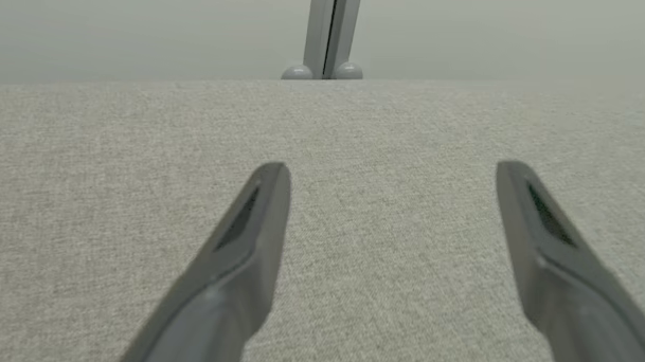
From the camera's point of view, is point <580, 137> more than 17 centimeters away? True or false?

true

the depth at point <155, 361>? Reply in plain English.

It's roughly 7.1 centimeters from the lens.

Find the depth of point <345, 238>. Reply in plain English.

Approximately 22.1 centimeters.

Which is the far one, point <46, 331> or point <325, 183>? Reply in plain English.

Point <325, 183> lies farther out.

Is point <189, 222> out past 50 centimeters from the camera? True or false?

false

